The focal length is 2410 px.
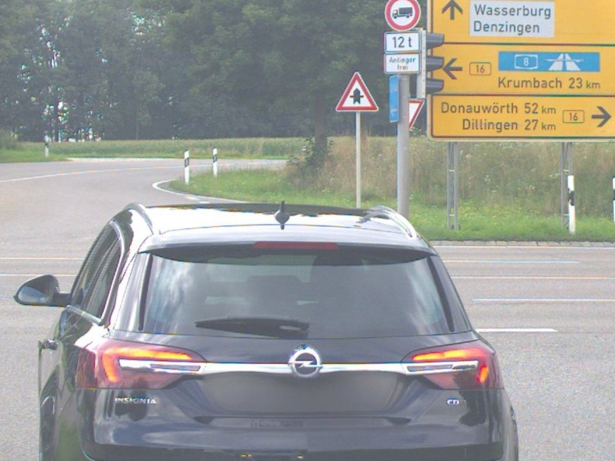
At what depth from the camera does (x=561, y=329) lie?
22.9 m

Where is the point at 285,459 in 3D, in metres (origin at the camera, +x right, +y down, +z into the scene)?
(-0.08, 0.78, 8.27)

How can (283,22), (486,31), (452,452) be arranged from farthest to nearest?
(283,22), (486,31), (452,452)

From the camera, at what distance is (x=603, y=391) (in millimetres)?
17950

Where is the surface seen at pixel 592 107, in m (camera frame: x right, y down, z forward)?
(4.80, -2.07, 40.50)

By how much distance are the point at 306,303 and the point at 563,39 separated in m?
32.3

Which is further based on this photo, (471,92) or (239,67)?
(239,67)

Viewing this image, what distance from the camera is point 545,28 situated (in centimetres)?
4039

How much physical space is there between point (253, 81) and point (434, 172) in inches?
312

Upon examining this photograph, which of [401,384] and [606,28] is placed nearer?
[401,384]

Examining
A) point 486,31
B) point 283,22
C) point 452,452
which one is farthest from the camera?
point 283,22

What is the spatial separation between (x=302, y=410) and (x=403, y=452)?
14.9 inches

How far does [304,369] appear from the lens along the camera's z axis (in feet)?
27.7

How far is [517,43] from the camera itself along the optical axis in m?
40.3

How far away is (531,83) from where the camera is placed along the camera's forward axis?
4034 centimetres

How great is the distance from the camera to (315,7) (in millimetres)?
68009

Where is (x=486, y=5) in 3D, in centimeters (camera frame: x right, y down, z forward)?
(299, -374, 4018)

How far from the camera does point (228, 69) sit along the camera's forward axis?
70949mm

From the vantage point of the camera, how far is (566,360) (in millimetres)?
20351

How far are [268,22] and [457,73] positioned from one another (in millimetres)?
28689

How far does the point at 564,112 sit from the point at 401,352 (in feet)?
106

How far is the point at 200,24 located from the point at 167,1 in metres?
1.61

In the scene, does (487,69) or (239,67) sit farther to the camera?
(239,67)
